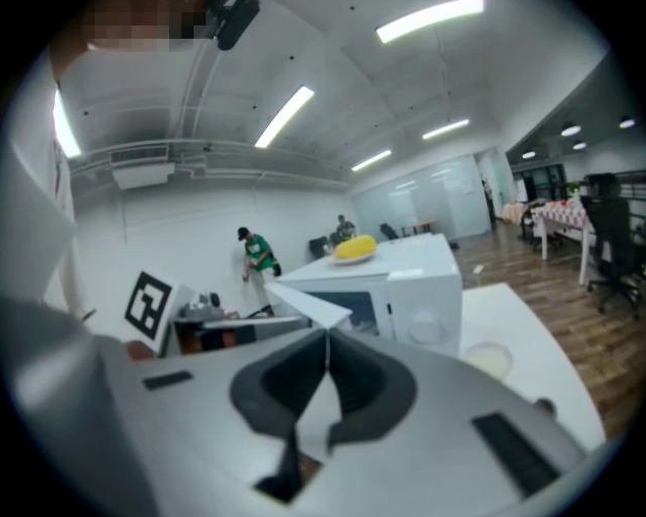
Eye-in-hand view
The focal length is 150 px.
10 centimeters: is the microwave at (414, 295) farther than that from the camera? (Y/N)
Y
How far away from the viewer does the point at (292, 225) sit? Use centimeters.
about 385.6 centimeters
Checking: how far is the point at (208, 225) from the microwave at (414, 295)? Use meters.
about 3.269 meters
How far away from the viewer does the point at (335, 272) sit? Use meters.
about 0.335 meters
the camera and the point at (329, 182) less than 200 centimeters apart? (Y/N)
N
